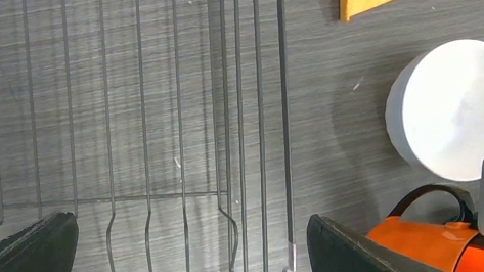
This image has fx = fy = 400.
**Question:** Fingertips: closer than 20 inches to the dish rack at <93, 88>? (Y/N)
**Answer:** Y

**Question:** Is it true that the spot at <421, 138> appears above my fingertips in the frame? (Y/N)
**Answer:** Y

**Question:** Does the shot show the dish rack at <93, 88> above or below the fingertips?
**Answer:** above

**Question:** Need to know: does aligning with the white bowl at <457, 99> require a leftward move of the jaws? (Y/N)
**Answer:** N

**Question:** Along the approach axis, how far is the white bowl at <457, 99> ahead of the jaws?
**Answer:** 8.5 inches

